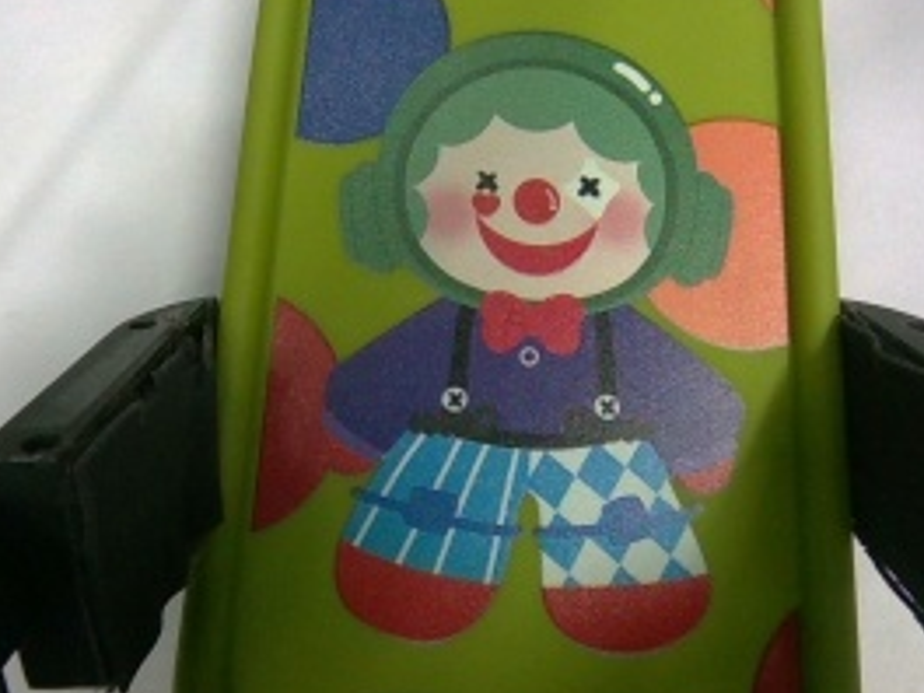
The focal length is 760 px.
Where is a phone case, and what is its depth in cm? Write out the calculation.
Position in the image: (526, 554)
Endpoints: (222, 318), (834, 318)
Apparent span = 834 - 222 = 612 px
Physical span ≈ 7.1 cm
Depth = focal length · physical span / apparent span = 760 · 7.1 / 612 = 8.8 cm
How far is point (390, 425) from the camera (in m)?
0.086
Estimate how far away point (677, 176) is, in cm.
9.2
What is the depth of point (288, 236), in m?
0.093
